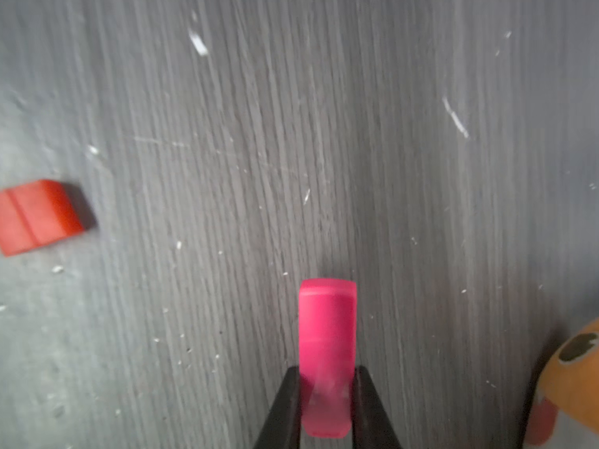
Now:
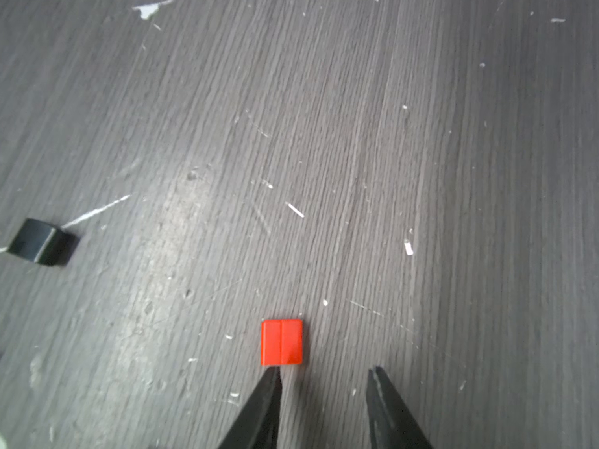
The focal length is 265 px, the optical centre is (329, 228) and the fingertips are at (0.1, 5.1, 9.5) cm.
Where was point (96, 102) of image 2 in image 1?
out of view
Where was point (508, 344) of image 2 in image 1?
[349, 139]
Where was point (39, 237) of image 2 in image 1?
out of view
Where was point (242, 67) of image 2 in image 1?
out of view
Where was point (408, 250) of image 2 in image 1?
[199, 48]
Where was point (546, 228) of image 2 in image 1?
out of view
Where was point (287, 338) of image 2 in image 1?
[34, 209]
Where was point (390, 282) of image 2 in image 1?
[185, 98]
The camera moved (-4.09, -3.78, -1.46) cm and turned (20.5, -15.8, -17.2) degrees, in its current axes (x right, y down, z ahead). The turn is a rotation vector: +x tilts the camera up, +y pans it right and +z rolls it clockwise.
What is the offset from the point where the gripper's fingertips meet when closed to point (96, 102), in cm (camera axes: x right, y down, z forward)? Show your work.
Match in image 1: out of view, so can't triangulate
Depth by eye ≈ 12.7 cm
Right of the camera ≈ -11.2 cm
Down from the camera ≈ -5.6 cm
Offset = (right, down, depth) - fingertips = (-11.2, -5.6, 12.7) - (0.1, 5.1, 9.5) = (-11.3, -10.7, 3.2) cm
Between the fingers? no
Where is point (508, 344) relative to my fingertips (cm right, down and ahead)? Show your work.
Match in image 1: (349, 139)
Lens distortion: small, but non-square pixels can throw off triangulation
Depth by eye ≈ 12.4 cm
Right of the camera ≈ 8.4 cm
Down from the camera ≈ 5.1 cm
Offset = (right, down, depth) - fingertips = (8.4, 5.1, 12.4) - (0.1, 5.1, 9.5) = (8.3, 0.0, 2.9) cm
Between the fingers? no
